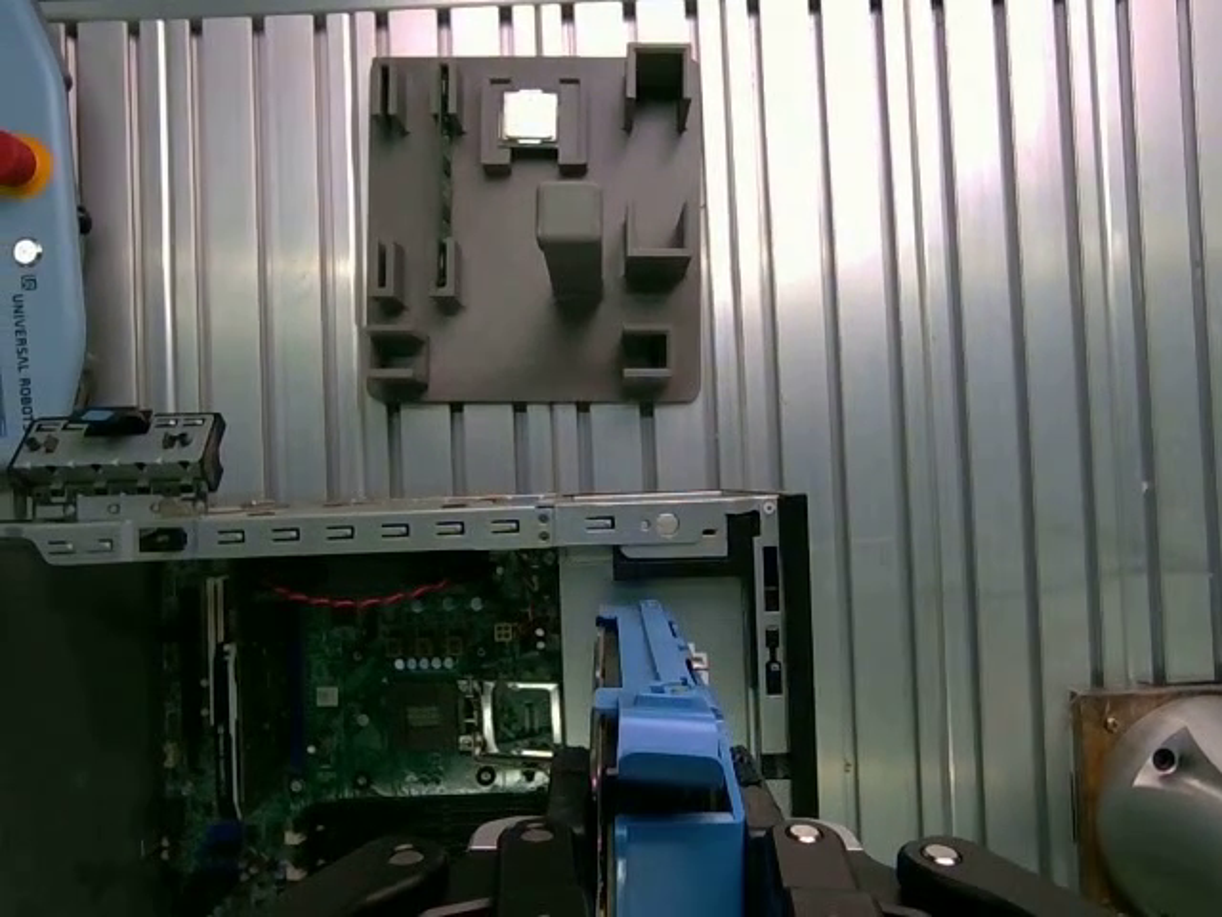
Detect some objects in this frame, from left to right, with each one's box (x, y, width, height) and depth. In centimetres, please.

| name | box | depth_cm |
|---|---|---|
| gray metal bracket | [0, 493, 779, 72] | 30.2 |
| gray metal bracket | [8, 409, 217, 114] | 33.9 |
| round silver metal object | [13, 239, 31, 28] | 43.3 |
| green computer motherboard | [160, 550, 403, 367] | 45.2 |
| gray plastic fixture plate | [363, 46, 340, 357] | 46.8 |
| silver square chip | [500, 90, 59, 55] | 45.6 |
| round silver metal object | [787, 823, 34, 21] | 11.2 |
| round silver metal object | [922, 844, 40, 23] | 10.4 |
| round silver metal object | [1094, 695, 128, 222] | 42.6 |

